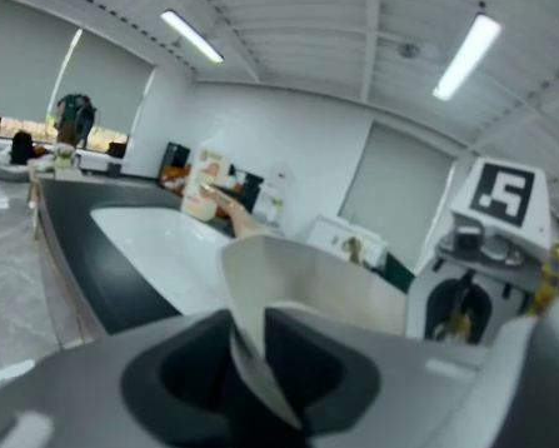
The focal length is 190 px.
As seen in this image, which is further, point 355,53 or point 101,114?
point 101,114

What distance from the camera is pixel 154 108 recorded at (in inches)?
114.95

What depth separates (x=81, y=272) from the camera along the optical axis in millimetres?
155

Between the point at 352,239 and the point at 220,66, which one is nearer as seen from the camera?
the point at 352,239

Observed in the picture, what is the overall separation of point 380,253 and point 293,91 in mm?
3021

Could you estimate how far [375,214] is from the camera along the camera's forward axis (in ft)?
9.685

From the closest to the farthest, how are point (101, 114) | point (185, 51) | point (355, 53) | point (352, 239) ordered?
1. point (352, 239)
2. point (355, 53)
3. point (101, 114)
4. point (185, 51)

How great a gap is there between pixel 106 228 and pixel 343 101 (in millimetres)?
3611

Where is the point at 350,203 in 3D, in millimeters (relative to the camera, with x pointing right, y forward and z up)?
(1154, 3013, 324)

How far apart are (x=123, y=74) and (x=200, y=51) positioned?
150.9cm

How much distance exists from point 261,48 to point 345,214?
293.8 cm

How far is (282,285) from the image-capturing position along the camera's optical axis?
0.994 ft

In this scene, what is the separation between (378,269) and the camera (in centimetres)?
263.9

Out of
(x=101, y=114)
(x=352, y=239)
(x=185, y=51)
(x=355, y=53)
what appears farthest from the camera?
(x=185, y=51)

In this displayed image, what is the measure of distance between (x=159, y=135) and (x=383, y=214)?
459.4 cm

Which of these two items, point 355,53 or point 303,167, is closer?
point 355,53

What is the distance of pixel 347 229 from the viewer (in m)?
2.576

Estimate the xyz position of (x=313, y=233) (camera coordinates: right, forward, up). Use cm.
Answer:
(47.7, 267.9, -13.3)

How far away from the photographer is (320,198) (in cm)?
306.3

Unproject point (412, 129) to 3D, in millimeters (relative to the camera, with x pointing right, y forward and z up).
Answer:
(2238, 2672, 1504)

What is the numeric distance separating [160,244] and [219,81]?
13.694 ft

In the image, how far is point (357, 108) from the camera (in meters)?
2.818

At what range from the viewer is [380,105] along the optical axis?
2566 mm
